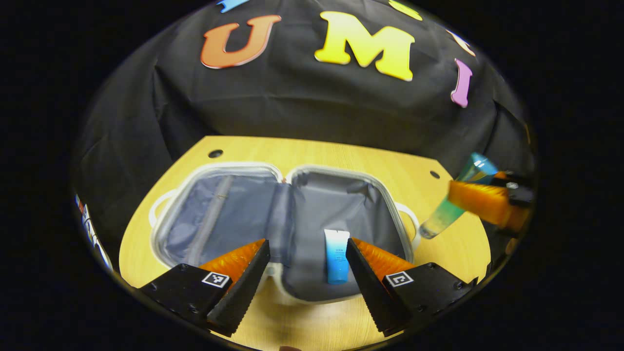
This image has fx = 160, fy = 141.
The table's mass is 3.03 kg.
Prompt: What's the z-distance of the tube at column 337, row 256 from the camera?
Response: 21.5 centimetres

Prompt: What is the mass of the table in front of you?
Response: The table's mass is 3.03 kg.

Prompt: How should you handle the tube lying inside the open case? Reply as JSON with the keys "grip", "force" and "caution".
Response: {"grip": "pinch it across its narrow sides", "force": "gentle", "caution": "avoid squeezing hard enough to push out any contents"}

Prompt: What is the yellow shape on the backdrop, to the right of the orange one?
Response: A letter M

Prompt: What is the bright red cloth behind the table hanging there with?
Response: The cloth behind the table is black, not red, and it has colourful letters on it.

Prompt: Distance of the table at column 341, row 156 from the lens?
Response: 51.2 centimetres

